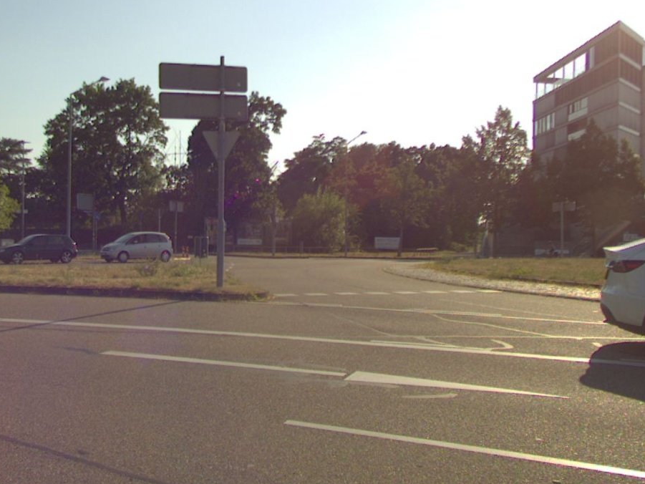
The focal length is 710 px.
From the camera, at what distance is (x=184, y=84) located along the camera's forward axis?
15.1m

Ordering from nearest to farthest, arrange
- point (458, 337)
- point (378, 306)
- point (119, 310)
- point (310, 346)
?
point (310, 346), point (458, 337), point (119, 310), point (378, 306)

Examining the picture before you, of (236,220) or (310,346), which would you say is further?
(236,220)

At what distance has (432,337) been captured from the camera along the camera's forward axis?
10.7 m

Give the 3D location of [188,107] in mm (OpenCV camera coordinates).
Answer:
(-2883, -2840, 15164)

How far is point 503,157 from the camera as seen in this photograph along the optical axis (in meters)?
65.9

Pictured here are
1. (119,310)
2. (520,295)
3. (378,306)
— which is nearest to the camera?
(119,310)

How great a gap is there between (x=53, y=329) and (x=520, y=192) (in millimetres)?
57419

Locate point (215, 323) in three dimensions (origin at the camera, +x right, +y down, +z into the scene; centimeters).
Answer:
(-177, 131, 1170)

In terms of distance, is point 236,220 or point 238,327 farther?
point 236,220

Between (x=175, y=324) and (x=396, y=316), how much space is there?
13.4ft

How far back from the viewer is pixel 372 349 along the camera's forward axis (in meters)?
9.53

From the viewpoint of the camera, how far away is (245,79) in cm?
1569

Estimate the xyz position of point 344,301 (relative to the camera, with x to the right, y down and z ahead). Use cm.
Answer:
(43, 126, 1614)

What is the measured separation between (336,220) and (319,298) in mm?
64065

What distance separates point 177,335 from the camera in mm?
10440

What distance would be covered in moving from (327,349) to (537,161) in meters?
62.6

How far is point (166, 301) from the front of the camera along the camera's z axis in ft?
47.8

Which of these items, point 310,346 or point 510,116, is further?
point 510,116

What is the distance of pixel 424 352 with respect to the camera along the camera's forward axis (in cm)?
941

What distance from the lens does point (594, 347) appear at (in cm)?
1024

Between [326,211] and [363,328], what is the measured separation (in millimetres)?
68952

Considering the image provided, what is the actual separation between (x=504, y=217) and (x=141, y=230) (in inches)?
1412
